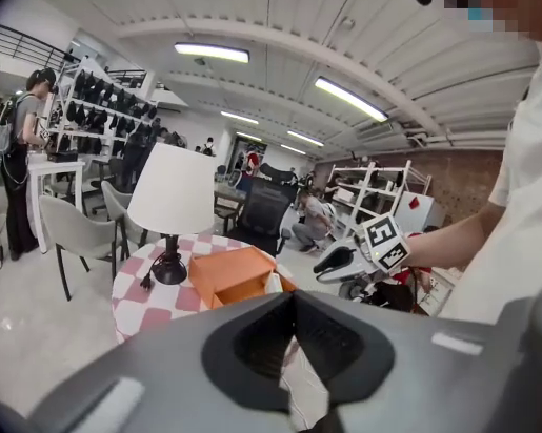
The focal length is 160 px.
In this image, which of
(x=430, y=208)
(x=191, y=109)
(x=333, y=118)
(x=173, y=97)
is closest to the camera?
(x=430, y=208)

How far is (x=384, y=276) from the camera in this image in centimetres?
28.2

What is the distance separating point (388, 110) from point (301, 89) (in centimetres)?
171.0

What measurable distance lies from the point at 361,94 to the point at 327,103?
0.92m

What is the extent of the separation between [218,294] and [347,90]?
2.62 metres

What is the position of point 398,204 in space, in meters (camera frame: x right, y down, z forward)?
(1.958, -0.190, 2.007)

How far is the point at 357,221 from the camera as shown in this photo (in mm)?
3003

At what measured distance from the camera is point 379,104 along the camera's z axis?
2044 millimetres

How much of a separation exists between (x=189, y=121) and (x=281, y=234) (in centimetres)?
567.7

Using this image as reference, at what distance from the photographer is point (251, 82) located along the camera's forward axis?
285.1 centimetres

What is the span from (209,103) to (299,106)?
298.1 centimetres

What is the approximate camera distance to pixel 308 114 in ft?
10.91

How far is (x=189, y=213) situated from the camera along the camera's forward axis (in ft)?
1.09

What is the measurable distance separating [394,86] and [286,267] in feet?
9.85

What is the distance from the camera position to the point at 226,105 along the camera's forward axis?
426.2 cm

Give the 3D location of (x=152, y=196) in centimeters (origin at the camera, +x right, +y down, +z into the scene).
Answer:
(-24.6, -4.2, 29.0)

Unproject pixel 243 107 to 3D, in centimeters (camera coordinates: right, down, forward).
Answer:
(-87.1, -325.2, 420.6)

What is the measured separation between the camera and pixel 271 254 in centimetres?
139.2

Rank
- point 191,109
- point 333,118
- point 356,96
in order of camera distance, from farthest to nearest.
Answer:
point 191,109 → point 333,118 → point 356,96

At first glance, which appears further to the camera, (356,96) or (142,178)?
(356,96)

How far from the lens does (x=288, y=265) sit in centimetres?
211.6

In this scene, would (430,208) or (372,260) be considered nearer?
(372,260)
